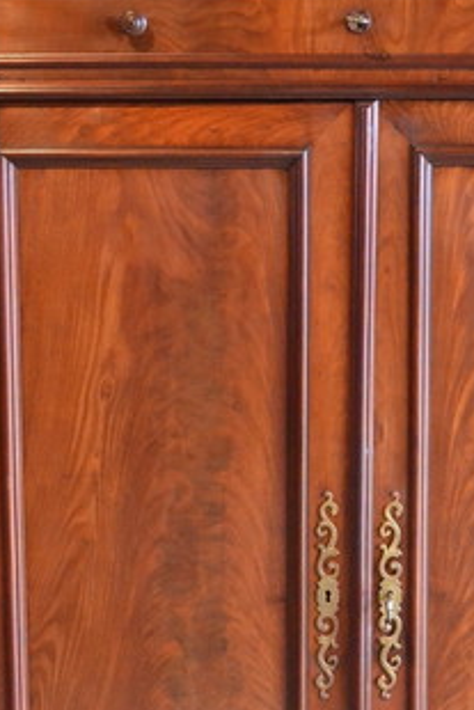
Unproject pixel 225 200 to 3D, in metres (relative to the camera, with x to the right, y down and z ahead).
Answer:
(-0.01, -0.20, 2.06)

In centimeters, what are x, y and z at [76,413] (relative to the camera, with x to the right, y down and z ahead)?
(-21, 8, 210)

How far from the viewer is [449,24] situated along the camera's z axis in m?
2.02

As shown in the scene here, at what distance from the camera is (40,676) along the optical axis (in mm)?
2127

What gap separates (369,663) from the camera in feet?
6.79

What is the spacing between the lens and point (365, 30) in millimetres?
2023

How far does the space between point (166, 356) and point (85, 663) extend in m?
0.43

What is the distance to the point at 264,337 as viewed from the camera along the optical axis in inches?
81.4

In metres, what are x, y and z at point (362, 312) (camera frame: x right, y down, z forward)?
(0.16, -0.05, 2.04)

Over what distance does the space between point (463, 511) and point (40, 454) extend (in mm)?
570

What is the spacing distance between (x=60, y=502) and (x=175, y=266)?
0.35 metres

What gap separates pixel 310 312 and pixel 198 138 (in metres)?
0.26

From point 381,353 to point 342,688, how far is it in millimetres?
454

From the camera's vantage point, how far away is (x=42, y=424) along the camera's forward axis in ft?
6.91

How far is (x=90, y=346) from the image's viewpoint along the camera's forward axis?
6.86ft

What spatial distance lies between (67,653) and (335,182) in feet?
2.38

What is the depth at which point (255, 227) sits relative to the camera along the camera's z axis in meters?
2.06

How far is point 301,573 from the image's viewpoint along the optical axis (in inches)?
81.7
